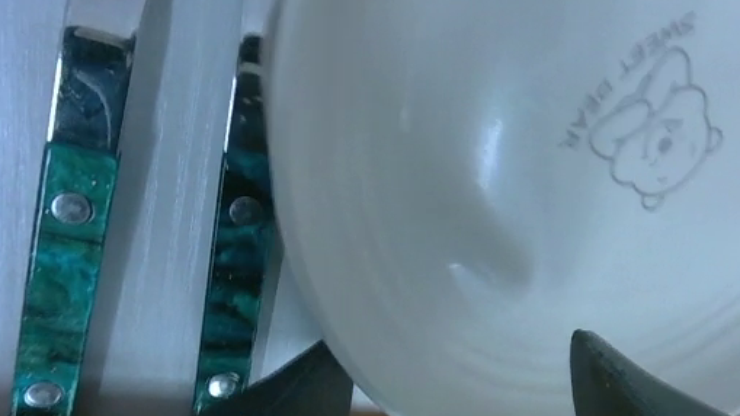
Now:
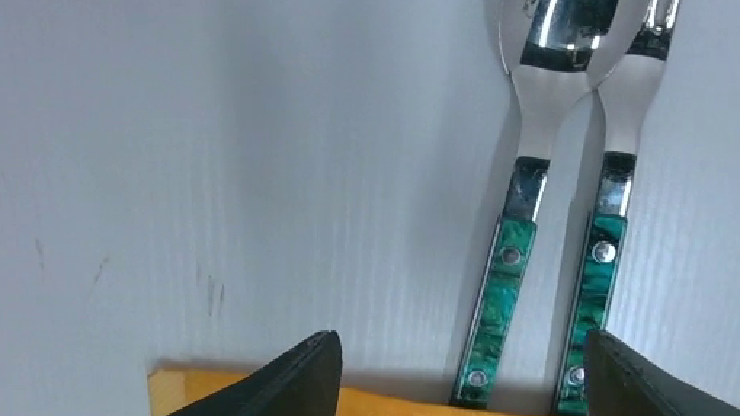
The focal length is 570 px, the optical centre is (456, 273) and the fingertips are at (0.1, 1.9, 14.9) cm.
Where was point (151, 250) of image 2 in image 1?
out of view
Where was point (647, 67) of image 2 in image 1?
out of view
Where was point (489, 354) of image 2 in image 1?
[59, 358]
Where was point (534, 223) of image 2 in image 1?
[112, 155]
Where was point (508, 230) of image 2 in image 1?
[62, 164]
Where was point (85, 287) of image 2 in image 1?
out of view
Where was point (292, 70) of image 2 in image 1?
out of view
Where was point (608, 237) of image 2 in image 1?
[252, 190]
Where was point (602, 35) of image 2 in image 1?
out of view
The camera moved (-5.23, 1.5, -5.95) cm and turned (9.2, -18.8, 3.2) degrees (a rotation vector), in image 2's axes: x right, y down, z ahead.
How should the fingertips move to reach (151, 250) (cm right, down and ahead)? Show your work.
Match in image 1: out of view, so can't triangulate
Depth by eye ≈ 18.4 cm
Right of the camera = (x − centre x) × depth ÷ focal length = (151 − 456) × 18.4 ÷ 570 = -9.8 cm
Down from the camera = (y − centre y) × depth ÷ focal length = (250 − 273) × 18.4 ÷ 570 = -0.7 cm
From the fingertips = (right, down, depth) − fingertips = (-9.8, -0.7, 18.4) − (0.1, 1.9, 14.9) = (-9.9, -2.6, 3.5) cm
Between the fingers? no
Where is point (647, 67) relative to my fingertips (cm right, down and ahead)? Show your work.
Match in image 1: out of view, so can't triangulate
Depth by eye ≈ 17.4 cm
Right of the camera = (x − centre x) × depth ÷ focal length = (647 − 456) × 17.4 ÷ 570 = 5.8 cm
Down from the camera = (y − centre y) × depth ÷ focal length = (67 − 273) × 17.4 ÷ 570 = -6.3 cm
From the fingertips = (right, down, depth) − fingertips = (5.8, -6.3, 17.4) − (0.1, 1.9, 14.9) = (5.7, -8.2, 2.5) cm
Between the fingers? no
